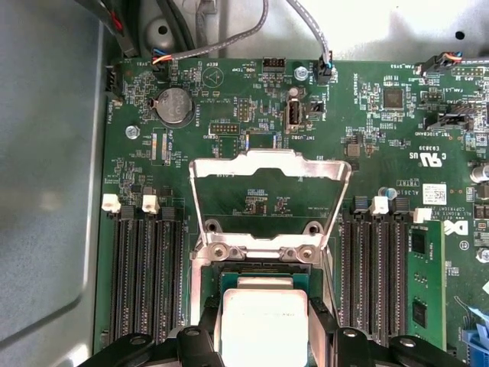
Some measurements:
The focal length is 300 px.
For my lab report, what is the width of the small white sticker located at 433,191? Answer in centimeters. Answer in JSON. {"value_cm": 1.3}
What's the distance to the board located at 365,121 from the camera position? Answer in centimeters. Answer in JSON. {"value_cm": 16.9}
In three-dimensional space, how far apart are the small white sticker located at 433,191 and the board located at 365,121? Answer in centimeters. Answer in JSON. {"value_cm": 5.4}
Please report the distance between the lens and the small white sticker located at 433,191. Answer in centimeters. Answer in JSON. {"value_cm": 16.6}
